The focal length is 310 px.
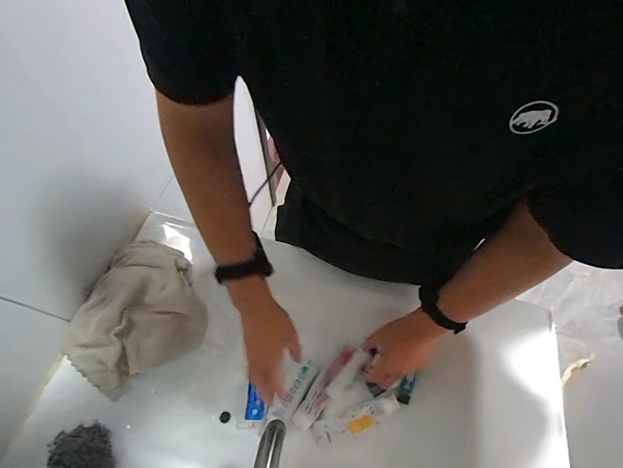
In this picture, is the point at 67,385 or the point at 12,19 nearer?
the point at 12,19

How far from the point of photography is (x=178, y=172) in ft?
1.270

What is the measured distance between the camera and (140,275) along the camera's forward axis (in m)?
0.549

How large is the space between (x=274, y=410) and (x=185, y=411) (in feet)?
0.515

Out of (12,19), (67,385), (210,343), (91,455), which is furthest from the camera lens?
(210,343)

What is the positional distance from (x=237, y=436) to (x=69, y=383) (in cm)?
29.4

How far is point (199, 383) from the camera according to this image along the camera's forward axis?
586 millimetres

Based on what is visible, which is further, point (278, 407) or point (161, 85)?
point (278, 407)

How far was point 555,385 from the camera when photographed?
513 millimetres

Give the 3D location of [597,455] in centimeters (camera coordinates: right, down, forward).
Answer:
(96.1, 74.1, 100.1)

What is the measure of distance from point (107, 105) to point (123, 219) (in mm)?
197

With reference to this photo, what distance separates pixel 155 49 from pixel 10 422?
0.573 metres

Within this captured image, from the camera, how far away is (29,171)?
430 mm

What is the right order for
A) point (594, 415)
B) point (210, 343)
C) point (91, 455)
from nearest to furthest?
1. point (91, 455)
2. point (210, 343)
3. point (594, 415)

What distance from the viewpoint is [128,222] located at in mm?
594

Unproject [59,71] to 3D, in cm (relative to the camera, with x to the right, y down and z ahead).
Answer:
(-32.7, -21.0, 41.8)

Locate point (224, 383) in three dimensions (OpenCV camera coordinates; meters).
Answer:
(-0.170, 0.294, 0.612)

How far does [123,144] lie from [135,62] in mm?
132

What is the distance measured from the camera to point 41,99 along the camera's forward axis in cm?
40.9

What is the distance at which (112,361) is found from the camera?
19.85 inches

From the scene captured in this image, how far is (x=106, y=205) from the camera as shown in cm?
55.1

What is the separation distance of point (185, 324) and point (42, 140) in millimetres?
347

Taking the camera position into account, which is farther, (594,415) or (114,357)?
(594,415)
